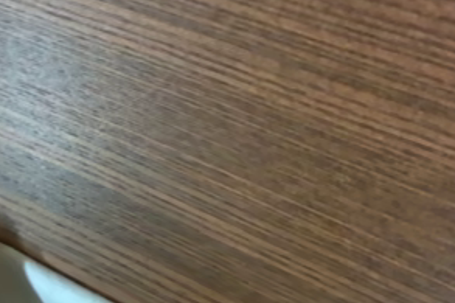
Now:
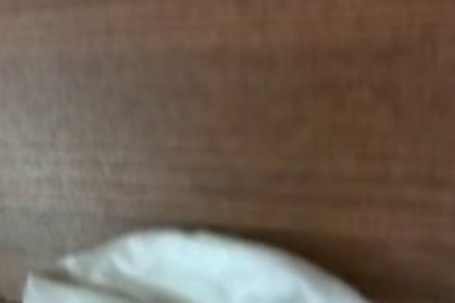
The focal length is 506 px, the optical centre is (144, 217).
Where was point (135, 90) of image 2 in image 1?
[175, 105]
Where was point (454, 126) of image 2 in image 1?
[399, 227]
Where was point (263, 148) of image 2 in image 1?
[257, 189]
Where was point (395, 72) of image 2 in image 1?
[374, 170]
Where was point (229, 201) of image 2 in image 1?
[216, 219]
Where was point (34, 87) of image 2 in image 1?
[92, 68]
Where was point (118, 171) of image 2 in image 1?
[138, 163]
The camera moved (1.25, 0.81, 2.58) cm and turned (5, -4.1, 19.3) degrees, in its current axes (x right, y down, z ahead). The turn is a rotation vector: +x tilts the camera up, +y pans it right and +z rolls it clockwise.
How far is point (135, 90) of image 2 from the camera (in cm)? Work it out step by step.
In image 1: (175, 105)
Lens distortion: small
Corrected for the turn = (175, 105) rotated by (-5, 4.1, -19.3) degrees = (179, 140)
Disparity in y = 140 − 90 = 50 px
Pixels from centre = 140 − 217 = -77 px
Depth = (focal length × move down − pixels from centre × move ahead) / disparity = (506 × 0.81 − (-77) × 2.58) / 50 = (409.86 − (-198.66)) / 50 = 608.52 / 50 = 12.2 cm
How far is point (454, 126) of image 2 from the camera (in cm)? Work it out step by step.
In image 1: (399, 227)
Lens distortion: small
Corrected for the turn = (399, 227) rotated by (-5, 4.1, -19.3) degrees = (441, 177)
Disparity in y = 177 − 126 = 51 px
Pixels from centre = 177 − 217 = -40 px
Depth = (focal length × move down − pixels from centre × move ahead) / disparity = (506 × 0.81 − (-40) × 2.58) / 51 = (409.86 − (-103.2)) / 51 = 513.06 / 51 = 10.1 cm
